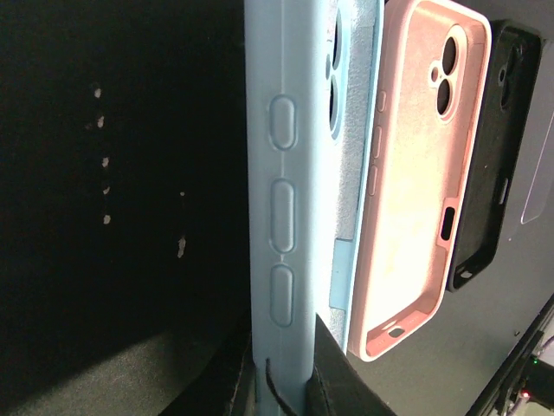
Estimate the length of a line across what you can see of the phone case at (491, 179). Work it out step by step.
Physical size ≈ 15.2 cm
Opposite edges: (476, 274), (518, 24)
Size in the image = √((518 − 476)² + (274 − 24)²) = 254 px
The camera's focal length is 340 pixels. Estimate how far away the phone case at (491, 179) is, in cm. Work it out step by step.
Distance from the camera = focal length × physical size / size in the image = 340 × 15.2 / 254 = 20.3 cm
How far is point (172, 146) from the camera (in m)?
0.081
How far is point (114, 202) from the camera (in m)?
0.076
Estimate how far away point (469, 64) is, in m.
0.158
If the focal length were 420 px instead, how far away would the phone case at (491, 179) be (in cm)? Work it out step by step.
Distance from the camera = focal length × physical size / size in the image = 420 × 15.2 / 254 = 25.1 cm
